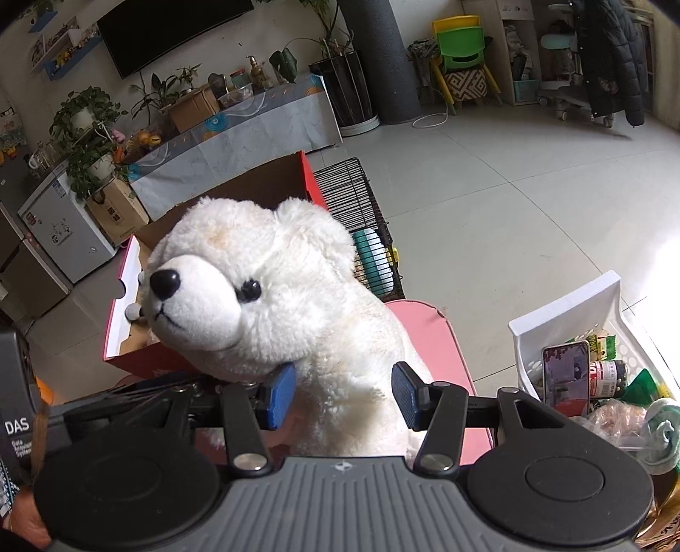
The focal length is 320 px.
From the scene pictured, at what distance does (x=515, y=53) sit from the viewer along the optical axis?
1.173 m

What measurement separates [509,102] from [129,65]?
2.244 meters

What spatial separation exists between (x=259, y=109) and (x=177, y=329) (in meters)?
1.593

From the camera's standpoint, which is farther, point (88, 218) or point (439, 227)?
point (88, 218)

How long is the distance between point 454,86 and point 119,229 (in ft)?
6.822

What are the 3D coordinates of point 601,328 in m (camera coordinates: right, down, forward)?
(0.422, 0.055, 0.387)

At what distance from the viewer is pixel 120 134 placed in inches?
53.82

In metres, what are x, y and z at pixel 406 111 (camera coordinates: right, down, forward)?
(0.352, -0.993, 1.494)

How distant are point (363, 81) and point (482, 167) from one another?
82.9 centimetres

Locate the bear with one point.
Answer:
(272, 289)

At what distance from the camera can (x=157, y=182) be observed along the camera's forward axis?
1483 millimetres

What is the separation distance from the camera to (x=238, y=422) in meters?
0.071

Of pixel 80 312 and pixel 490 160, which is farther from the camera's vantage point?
pixel 80 312

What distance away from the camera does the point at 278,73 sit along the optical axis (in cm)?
129.4

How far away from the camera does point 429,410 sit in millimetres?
93

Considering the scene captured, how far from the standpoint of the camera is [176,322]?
0.111 metres

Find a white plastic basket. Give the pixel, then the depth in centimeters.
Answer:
(586, 314), 35.8 centimeters

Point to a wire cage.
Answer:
(361, 221)

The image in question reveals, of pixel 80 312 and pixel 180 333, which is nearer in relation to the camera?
pixel 180 333

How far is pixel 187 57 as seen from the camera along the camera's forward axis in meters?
1.285
